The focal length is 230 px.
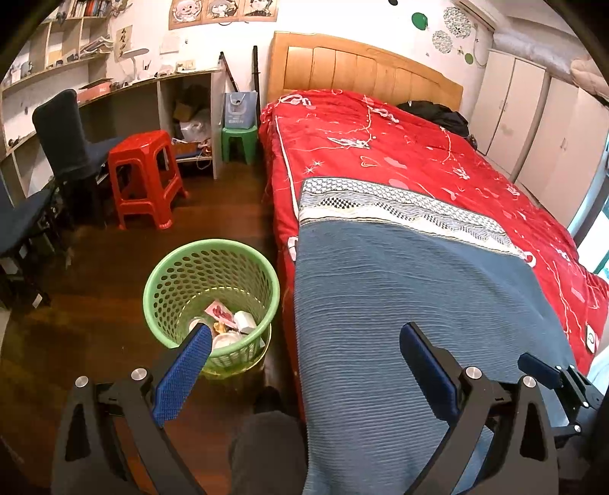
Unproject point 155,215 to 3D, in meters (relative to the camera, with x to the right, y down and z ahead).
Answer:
(-0.759, -0.221, 1.013)

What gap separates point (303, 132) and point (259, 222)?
1.785ft

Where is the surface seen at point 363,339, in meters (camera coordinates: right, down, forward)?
(0.074, 0.099, 0.273)

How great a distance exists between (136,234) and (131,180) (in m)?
0.367

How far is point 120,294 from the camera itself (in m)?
0.772

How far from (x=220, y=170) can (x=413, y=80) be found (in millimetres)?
1738

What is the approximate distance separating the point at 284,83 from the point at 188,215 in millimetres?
1144

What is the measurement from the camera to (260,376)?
67.2cm

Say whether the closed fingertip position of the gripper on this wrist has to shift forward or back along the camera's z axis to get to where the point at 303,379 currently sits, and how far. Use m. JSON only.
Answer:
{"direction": "forward", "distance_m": 0.130}

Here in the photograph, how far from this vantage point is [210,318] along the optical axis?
21.57 inches

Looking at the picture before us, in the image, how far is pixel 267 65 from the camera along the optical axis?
4.202 feet

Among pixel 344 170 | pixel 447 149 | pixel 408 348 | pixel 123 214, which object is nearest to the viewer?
pixel 408 348

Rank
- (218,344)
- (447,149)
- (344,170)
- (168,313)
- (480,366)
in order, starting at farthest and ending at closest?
(447,149), (344,170), (218,344), (168,313), (480,366)

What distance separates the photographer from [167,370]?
0.069m

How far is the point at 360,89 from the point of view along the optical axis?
55.84 inches

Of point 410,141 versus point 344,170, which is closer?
point 344,170

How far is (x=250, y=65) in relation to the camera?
1.276m

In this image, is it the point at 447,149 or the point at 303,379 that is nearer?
the point at 303,379

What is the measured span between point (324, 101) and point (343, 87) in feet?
1.299

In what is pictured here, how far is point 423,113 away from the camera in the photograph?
1.348 metres

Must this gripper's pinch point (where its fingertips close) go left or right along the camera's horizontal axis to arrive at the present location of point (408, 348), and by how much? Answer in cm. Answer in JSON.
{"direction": "right", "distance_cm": 4.9}

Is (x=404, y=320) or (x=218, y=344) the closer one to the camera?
(x=404, y=320)

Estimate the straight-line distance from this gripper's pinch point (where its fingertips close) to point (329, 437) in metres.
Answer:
0.162

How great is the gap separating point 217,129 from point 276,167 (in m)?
0.999

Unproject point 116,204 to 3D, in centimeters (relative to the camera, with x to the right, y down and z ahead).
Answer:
(-99.5, -29.1, 93.0)

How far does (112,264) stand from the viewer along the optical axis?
86.3 centimetres

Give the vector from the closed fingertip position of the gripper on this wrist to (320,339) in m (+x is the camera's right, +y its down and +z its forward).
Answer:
(0.021, 0.066, 0.150)
